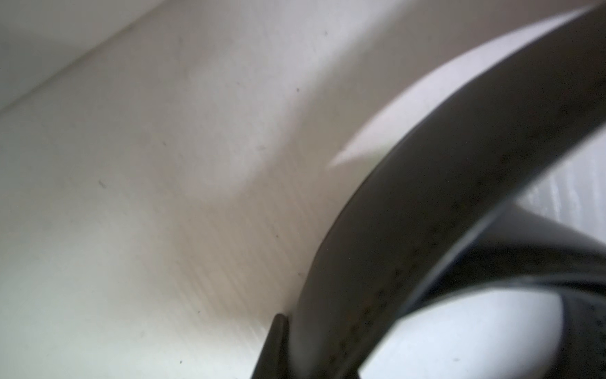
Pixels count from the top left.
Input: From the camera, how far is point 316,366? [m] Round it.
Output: I'd say 0.06 m.
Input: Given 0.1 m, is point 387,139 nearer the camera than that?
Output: yep
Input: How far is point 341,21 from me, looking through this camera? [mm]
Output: Maybe 63 mm.
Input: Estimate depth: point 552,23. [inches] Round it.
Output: Close to 2 in.
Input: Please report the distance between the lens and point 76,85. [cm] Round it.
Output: About 8 cm.
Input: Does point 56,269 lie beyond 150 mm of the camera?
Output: nope
